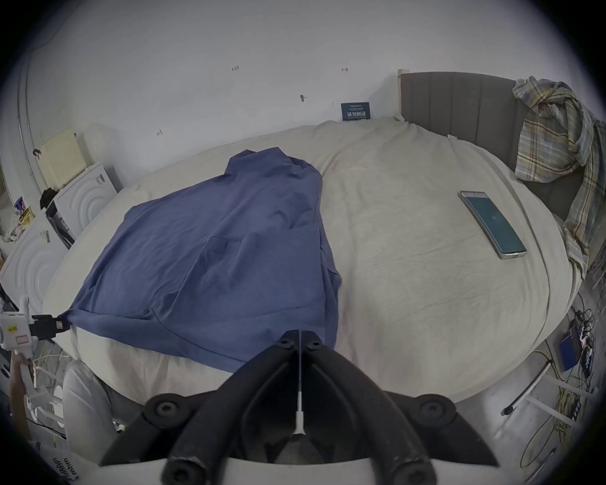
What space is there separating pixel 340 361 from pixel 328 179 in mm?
352

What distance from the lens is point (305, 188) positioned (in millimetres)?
340

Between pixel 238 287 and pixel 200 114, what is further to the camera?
pixel 200 114

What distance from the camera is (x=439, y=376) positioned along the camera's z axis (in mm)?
112

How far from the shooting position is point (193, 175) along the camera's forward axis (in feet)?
1.980

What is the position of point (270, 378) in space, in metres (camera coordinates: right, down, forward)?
(-0.013, 0.055, 0.064)

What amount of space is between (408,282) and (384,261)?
3.9 centimetres

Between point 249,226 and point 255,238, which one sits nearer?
point 255,238

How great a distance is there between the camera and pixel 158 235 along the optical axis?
0.339 metres

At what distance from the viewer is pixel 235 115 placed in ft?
3.092

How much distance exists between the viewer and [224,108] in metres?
0.903

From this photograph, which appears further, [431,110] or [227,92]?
[227,92]

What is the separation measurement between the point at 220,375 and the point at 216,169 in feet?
2.002

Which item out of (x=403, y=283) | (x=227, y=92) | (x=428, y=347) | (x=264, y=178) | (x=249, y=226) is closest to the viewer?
(x=428, y=347)

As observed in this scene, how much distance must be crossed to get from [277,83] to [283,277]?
114.9 cm

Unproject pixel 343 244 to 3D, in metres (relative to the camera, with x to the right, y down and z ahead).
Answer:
(0.053, 0.002, 0.244)

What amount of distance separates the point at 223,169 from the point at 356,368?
0.641 meters

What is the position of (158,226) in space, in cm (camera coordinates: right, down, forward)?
(-34.2, -4.1, 36.8)

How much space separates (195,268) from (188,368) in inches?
4.89

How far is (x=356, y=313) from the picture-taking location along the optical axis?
176 mm

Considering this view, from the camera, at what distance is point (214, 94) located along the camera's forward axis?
83.5 centimetres

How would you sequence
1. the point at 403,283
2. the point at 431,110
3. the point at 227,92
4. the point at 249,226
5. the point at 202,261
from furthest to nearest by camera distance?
the point at 227,92 → the point at 431,110 → the point at 249,226 → the point at 202,261 → the point at 403,283

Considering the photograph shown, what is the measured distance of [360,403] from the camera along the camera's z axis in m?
0.045
